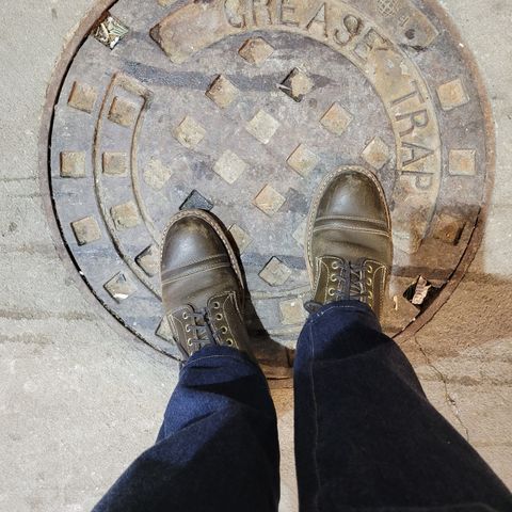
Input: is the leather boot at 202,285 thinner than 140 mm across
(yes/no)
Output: yes
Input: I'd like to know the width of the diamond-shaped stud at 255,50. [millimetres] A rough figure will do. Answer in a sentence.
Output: From the image, the width of the diamond-shaped stud at 255,50 is estimated at 46 mm.
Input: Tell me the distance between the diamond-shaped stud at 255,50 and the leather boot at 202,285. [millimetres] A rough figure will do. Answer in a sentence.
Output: The diamond-shaped stud at 255,50 and the leather boot at 202,285 are 314 mm apart.
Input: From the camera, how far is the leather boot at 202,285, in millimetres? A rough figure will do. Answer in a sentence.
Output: The range from the camera to the leather boot at 202,285 is 1071 mm.
